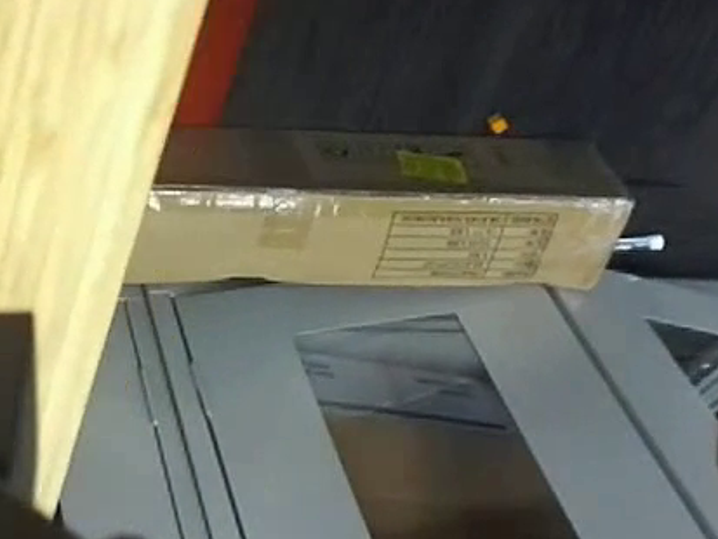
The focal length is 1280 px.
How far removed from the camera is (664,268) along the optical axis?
72.03 inches

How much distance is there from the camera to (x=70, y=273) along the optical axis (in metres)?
0.420

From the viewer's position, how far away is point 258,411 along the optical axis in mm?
1378

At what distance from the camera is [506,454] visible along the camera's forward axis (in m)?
1.408

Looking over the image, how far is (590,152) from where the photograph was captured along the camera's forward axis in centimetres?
159.8

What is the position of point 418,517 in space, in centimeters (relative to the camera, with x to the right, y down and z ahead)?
(5.5, 24.8, 132.1)

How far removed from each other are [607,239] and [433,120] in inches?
9.72

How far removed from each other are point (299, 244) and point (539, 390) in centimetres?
30.9

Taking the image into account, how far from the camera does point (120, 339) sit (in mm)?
1409

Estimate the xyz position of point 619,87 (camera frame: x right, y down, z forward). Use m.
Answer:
(0.305, -0.218, 1.582)

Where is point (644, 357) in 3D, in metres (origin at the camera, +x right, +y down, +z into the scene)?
(0.322, 0.100, 1.555)

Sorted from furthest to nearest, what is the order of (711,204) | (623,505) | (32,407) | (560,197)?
(711,204) > (560,197) > (623,505) > (32,407)

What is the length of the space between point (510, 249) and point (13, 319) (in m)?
1.409

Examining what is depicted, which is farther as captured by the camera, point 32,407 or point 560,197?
point 560,197

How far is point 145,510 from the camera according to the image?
124.4 cm

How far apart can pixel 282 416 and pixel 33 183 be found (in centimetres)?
100.8

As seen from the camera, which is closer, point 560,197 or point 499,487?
point 499,487

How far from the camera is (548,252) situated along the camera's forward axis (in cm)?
155.8

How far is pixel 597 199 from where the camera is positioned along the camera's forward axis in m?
1.531

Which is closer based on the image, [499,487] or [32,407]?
[32,407]

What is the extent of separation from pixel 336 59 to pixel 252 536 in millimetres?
533

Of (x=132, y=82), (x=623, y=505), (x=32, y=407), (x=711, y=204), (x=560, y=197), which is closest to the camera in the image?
(x=32, y=407)

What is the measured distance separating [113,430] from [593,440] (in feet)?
1.683
